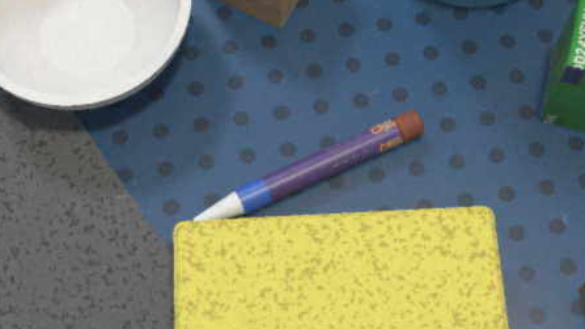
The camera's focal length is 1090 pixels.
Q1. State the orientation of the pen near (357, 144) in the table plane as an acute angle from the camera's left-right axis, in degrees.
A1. 26 degrees.

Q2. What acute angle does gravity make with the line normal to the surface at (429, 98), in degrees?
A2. 0 degrees.

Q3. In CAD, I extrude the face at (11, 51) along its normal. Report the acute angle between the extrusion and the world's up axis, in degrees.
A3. 42 degrees.

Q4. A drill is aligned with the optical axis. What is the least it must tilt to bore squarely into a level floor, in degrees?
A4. 21 degrees.

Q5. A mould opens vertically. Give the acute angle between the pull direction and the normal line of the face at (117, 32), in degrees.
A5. 0 degrees.

